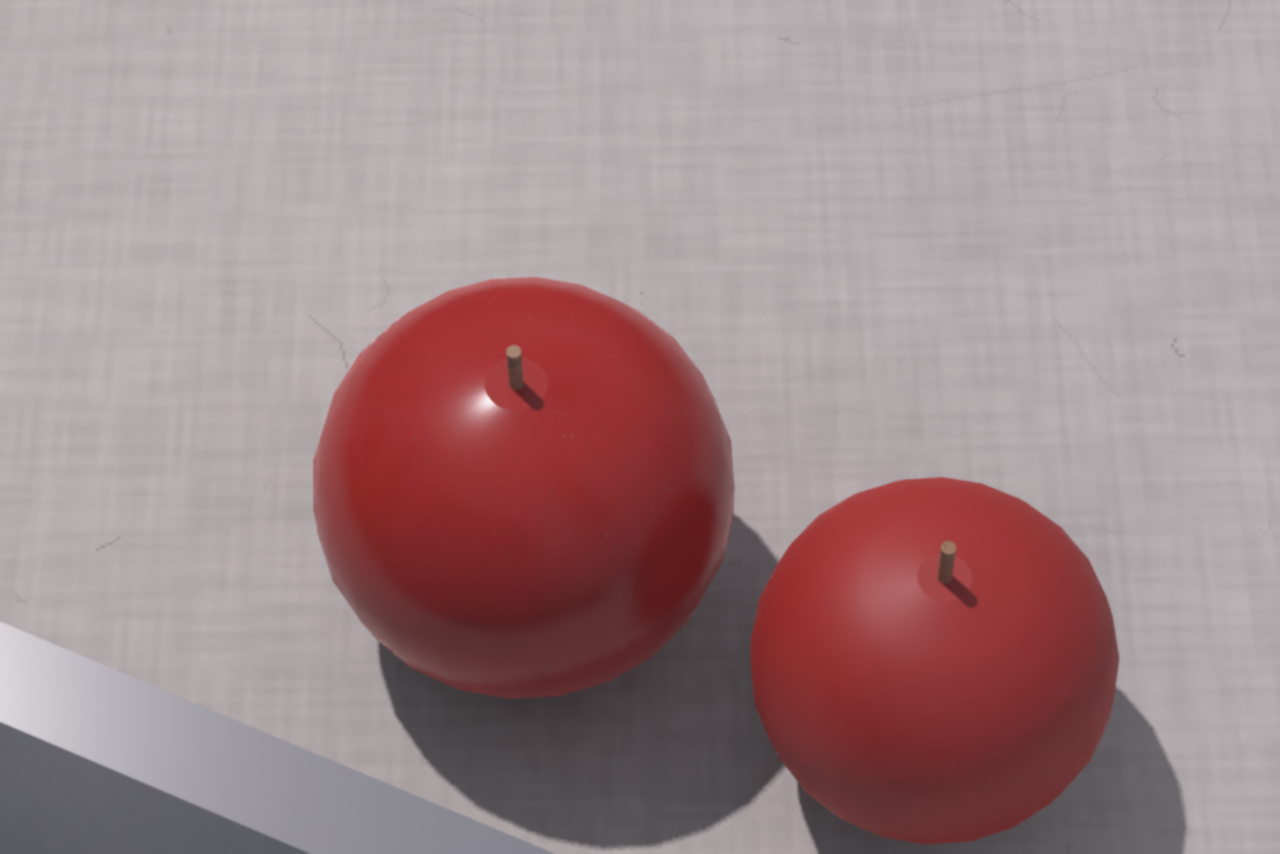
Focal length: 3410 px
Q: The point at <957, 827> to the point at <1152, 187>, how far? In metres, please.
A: 0.164
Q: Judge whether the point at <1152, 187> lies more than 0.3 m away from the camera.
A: Yes
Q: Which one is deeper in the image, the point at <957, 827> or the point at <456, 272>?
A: point at <456, 272>
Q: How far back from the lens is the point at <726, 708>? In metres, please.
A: 0.627
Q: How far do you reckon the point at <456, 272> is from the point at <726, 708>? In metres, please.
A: 0.110
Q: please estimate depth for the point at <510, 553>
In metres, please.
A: 0.576
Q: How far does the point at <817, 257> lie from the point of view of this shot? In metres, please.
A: 0.680
